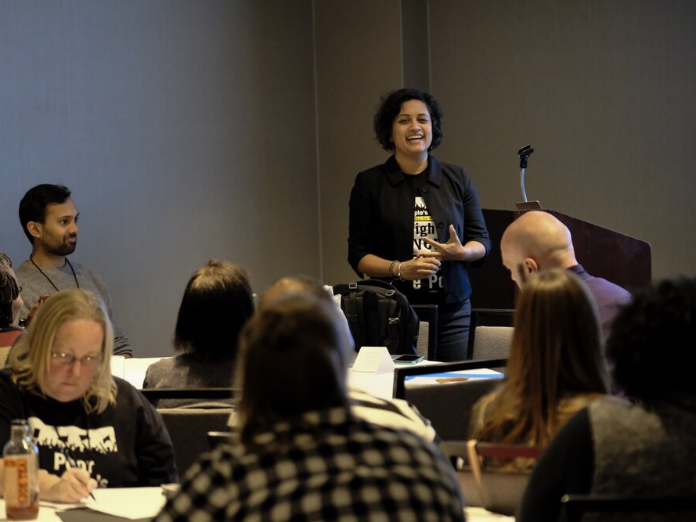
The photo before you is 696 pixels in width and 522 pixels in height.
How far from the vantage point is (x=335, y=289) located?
916 centimetres

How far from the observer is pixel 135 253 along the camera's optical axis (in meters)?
13.3

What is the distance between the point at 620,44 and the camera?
1414 cm

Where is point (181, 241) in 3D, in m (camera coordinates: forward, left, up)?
(13.98, 1.17, 0.14)

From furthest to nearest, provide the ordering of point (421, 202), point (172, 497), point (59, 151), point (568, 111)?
point (568, 111) > point (59, 151) > point (421, 202) > point (172, 497)

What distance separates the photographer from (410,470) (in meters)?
2.81

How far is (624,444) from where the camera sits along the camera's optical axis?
3260mm

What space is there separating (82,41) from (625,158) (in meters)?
4.00

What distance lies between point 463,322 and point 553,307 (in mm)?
5698

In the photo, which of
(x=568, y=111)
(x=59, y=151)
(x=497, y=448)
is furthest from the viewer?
(x=568, y=111)

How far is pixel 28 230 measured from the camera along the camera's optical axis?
35.1 ft

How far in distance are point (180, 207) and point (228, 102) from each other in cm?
109

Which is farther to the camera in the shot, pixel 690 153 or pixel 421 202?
pixel 690 153

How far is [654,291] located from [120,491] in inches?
65.6

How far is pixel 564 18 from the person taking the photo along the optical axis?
14.6 metres

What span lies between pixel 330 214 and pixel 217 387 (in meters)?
10.5

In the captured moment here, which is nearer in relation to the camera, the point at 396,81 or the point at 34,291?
the point at 34,291

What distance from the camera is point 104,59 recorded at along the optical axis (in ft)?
42.3

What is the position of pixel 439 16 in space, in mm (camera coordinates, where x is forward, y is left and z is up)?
(15692, -721, 1922)

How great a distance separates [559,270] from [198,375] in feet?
6.75

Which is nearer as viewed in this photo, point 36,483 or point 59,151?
point 36,483

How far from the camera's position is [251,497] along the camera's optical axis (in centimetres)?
280

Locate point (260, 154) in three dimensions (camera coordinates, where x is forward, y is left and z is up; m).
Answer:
(15.22, 0.67, 0.81)
